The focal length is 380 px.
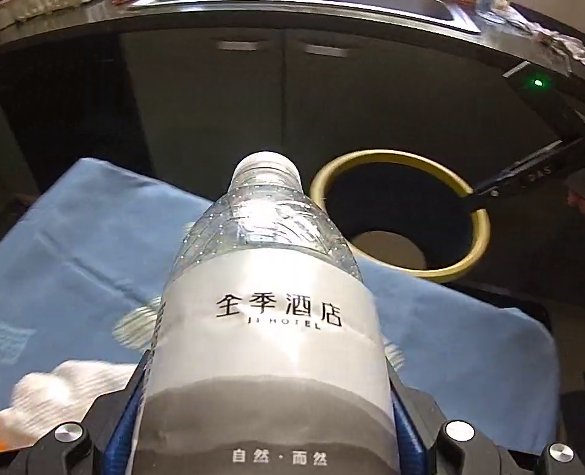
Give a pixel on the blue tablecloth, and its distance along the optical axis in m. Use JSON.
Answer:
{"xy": [65, 266], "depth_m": 0.321}

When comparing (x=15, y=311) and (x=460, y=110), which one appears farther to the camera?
(x=460, y=110)

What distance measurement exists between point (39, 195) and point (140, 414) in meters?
1.619

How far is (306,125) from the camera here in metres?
0.861

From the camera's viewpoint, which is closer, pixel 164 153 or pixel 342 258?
pixel 342 258

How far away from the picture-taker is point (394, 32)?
0.642m

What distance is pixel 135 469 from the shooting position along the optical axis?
0.225ft

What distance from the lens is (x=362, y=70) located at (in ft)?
2.386

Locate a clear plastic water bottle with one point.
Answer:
(268,382)

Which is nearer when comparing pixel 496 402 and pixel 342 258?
pixel 342 258

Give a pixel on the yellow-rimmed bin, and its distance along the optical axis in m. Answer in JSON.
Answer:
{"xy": [403, 216], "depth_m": 0.613}

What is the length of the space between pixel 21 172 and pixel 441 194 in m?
1.483

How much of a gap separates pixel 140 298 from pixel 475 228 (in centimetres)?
40.8

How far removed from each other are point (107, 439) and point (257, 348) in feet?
0.139

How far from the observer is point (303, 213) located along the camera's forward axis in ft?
0.403

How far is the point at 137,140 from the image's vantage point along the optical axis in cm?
99.7

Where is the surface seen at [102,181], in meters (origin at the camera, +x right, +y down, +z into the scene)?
(-0.215, -0.068, 0.388)

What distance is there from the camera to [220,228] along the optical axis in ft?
0.383

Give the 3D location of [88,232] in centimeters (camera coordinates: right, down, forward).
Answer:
(-21.0, -0.8, 35.0)

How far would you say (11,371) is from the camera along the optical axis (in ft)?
0.804
